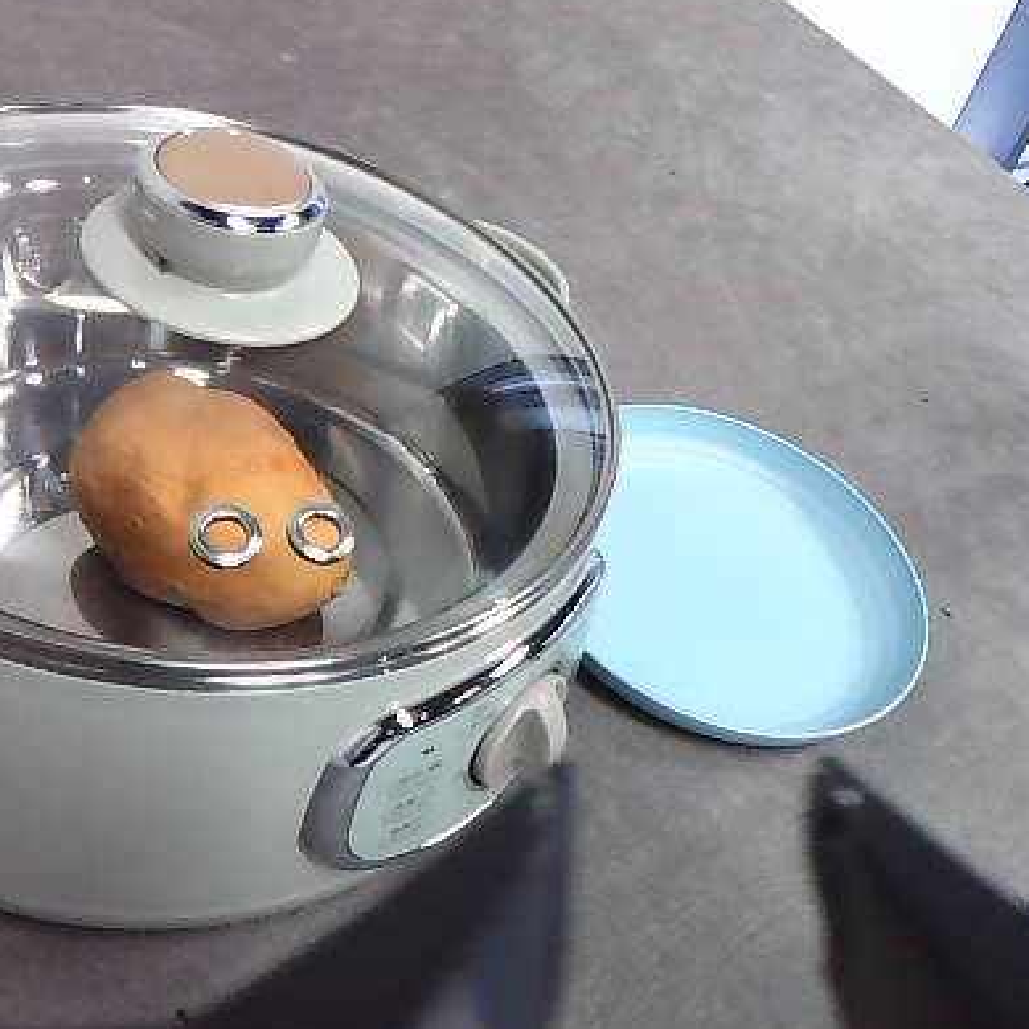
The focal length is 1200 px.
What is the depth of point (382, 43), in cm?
80.5
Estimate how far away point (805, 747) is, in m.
0.51
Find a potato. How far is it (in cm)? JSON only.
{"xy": [202, 501], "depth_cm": 35.8}
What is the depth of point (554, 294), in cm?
43.4
